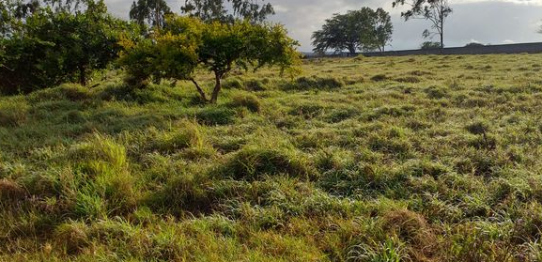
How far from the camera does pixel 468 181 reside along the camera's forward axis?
470 cm

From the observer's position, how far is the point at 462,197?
14.1 feet

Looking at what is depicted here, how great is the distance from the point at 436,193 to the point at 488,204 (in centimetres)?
52

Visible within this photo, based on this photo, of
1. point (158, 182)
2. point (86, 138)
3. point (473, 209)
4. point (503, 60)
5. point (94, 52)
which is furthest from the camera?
point (503, 60)

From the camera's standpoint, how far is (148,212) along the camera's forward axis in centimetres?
420

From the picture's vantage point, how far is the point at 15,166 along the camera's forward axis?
5.25 m

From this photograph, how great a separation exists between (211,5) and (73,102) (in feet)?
136

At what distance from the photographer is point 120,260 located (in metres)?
3.20

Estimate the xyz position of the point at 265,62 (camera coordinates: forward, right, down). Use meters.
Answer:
(10.83, -0.15, -1.86)

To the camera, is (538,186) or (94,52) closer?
(538,186)

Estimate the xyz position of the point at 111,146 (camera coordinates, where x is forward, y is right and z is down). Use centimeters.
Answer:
(561, -224, 21)

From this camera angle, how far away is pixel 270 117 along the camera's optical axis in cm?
893

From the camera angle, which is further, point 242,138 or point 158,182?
point 242,138

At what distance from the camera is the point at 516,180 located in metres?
4.66

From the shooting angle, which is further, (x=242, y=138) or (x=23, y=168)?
(x=242, y=138)

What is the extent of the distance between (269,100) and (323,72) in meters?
8.58

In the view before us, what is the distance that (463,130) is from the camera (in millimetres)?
7342

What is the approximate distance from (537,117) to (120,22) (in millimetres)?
11990

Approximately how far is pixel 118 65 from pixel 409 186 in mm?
8863

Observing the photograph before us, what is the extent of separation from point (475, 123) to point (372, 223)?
5.07 metres

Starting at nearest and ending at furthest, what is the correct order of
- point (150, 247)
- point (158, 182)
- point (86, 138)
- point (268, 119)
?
point (150, 247), point (158, 182), point (86, 138), point (268, 119)

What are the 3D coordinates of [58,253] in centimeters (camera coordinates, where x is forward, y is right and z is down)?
(347, -184, 106)

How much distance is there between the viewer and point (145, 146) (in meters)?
6.37
